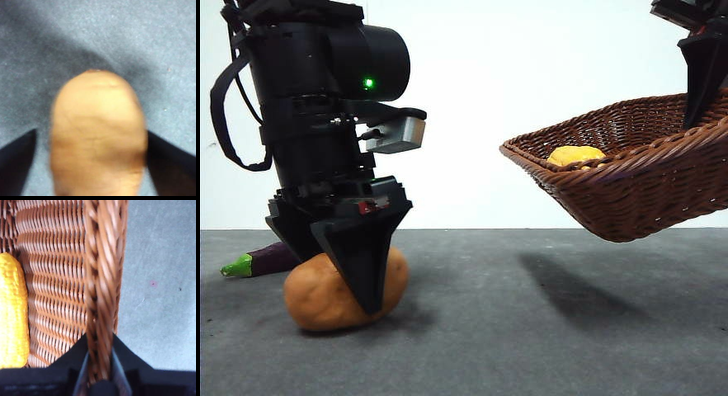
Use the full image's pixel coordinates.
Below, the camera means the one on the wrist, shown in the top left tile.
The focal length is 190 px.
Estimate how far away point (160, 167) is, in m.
0.101
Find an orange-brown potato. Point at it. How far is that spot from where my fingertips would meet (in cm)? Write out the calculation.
Where the fingertips would meet: at (87, 134), depth ~ 13.3 cm
Orange-brown potato: at (97, 128), depth ~ 9.7 cm
Ahead = object depth - fingertip depth = 9.7 - 13.3 = -3.6 cm
Right of the fingertips ~ 0.5 cm
Down from the fingertips ~ -1.0 cm
Distance = sqrt(ahead**2 + right**2 + down**2) = sqrt((-3.6)**2 + 0.5**2 + (-1.0)**2) = 3.8 cm
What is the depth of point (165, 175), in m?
0.097
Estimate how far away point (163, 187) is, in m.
0.100
